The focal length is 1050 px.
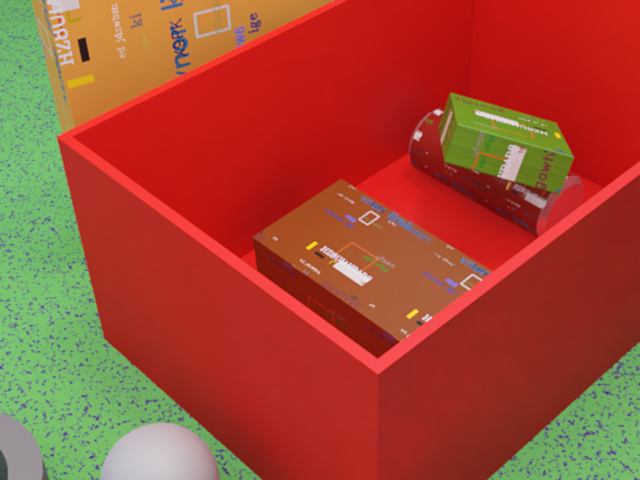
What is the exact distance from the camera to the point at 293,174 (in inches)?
30.48

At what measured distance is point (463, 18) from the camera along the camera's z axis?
32.82 inches

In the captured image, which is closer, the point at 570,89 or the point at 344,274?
the point at 344,274

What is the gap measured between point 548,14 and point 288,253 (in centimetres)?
27.2

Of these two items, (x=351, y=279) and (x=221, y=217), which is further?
(x=221, y=217)

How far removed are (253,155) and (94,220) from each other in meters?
0.14

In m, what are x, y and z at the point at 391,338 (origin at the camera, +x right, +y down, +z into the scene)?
(0.045, 0.061, 0.653)

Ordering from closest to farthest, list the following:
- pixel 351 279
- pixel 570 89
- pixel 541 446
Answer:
pixel 541 446, pixel 351 279, pixel 570 89

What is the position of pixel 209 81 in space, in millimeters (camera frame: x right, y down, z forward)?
(-70, -101, 668)

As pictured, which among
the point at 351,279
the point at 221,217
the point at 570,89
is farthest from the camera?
the point at 570,89

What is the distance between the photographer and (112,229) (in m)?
0.62

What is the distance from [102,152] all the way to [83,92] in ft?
0.23

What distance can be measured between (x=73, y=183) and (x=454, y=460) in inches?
10.81

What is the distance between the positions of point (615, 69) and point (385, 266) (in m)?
0.23

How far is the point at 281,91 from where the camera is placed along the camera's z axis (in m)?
0.72

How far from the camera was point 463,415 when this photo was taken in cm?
55.5

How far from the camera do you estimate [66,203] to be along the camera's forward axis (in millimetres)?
837

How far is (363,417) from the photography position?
495 mm

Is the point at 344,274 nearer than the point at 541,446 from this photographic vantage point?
No

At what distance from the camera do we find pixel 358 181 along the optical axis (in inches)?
32.97

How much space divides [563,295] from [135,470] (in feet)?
0.82

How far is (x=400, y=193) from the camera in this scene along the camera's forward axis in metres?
0.83

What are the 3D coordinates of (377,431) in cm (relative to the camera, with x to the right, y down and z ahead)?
(2.7, 9.0, 49.2)
